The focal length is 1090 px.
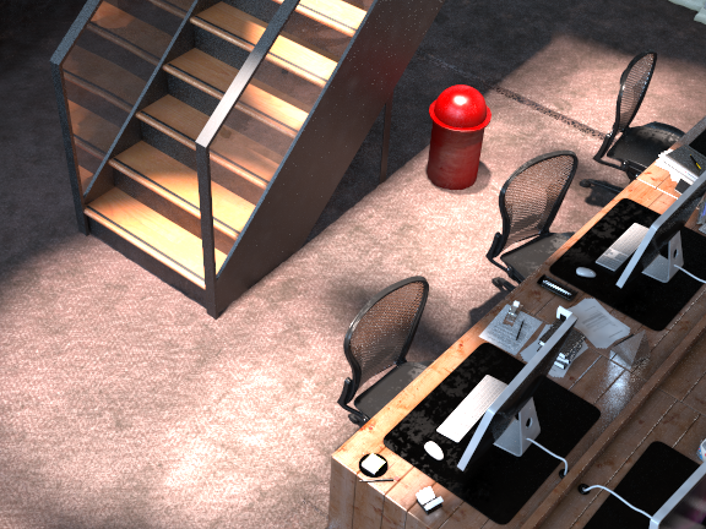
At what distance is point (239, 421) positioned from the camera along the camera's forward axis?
5.92 meters

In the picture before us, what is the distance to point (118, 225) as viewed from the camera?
22.0 ft

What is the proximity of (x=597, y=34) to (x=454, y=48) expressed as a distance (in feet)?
4.11

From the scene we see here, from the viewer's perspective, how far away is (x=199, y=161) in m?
5.68

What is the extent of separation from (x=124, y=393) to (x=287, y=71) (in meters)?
1.99

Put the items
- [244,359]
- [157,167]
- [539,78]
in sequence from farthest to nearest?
[539,78]
[157,167]
[244,359]

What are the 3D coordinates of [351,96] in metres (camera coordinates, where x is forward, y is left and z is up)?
(6.57, 0.01, 1.02)

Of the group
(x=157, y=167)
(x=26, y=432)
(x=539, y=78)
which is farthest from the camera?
(x=539, y=78)

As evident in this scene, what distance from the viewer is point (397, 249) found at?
6985 millimetres

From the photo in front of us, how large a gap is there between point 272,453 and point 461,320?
1.49 meters

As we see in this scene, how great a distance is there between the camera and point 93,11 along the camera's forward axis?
240 inches

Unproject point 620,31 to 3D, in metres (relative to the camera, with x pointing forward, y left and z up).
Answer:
(9.08, -2.24, 1.95)

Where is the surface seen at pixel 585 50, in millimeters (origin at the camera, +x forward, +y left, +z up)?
(8829, -1890, 1740)

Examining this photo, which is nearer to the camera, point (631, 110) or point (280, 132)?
point (280, 132)

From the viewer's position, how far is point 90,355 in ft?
20.4

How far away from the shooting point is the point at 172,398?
6014mm

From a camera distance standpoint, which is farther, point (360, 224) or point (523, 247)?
point (360, 224)

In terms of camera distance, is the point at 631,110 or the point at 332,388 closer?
the point at 332,388

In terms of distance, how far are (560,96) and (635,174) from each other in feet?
4.67

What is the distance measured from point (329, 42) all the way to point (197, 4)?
3.75 feet

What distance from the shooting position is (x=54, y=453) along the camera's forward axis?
18.7 feet

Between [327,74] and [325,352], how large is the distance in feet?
5.28

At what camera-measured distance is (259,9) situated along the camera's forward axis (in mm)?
6779
